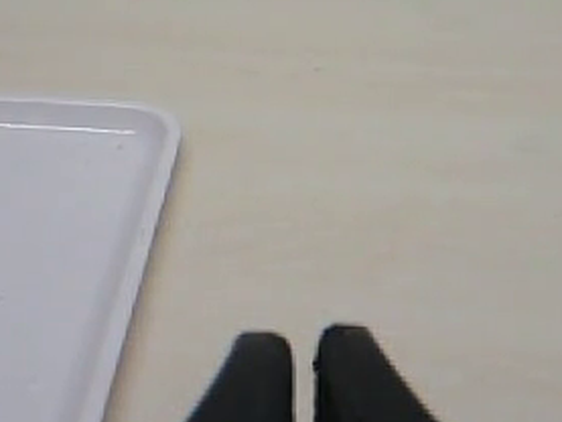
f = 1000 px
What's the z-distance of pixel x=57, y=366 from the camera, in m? 0.382m.
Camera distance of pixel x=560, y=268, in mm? The camera is 438mm from pixel x=560, y=268.
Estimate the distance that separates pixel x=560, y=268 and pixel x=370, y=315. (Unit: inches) Close to 3.6in.
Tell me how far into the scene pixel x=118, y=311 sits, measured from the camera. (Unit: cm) Roughly 39.9cm from the viewpoint.
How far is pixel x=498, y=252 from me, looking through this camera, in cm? Pixel x=498, y=252 sits about 44.5cm away.
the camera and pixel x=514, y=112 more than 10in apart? Yes.
